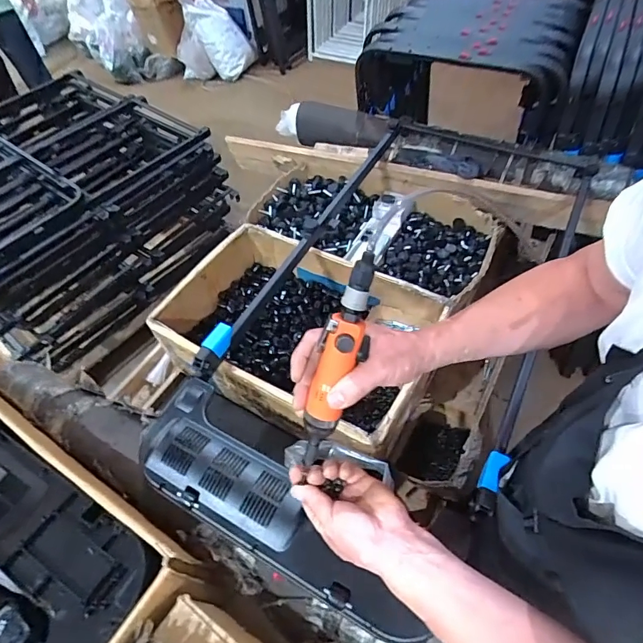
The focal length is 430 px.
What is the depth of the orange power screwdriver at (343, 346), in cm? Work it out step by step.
Edge pixels: (358, 260), (311, 465)
Real size across the line of sight: about 22.5 cm
Size in the image = sqrt((358 - 311)^2 + (465 - 260)^2) = 210 px
Depth = focal length * real size / size in the image = 430 * 22.5 / 210 = 46.1 cm
